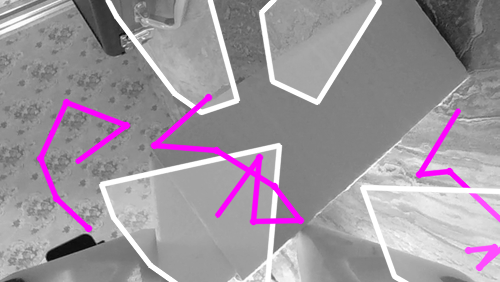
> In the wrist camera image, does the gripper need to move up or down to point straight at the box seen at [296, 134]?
Up
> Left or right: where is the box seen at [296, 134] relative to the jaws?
Right
